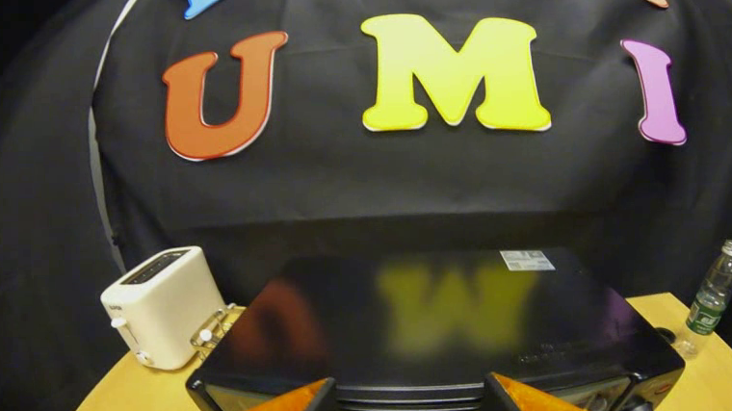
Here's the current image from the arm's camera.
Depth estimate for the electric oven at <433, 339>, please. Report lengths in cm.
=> Approximately 16 centimeters.
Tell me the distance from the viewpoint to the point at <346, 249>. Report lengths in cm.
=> Approximately 54 centimeters.
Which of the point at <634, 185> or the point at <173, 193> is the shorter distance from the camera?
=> The point at <634, 185>.
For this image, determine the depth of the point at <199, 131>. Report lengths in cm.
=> Approximately 55 centimeters.
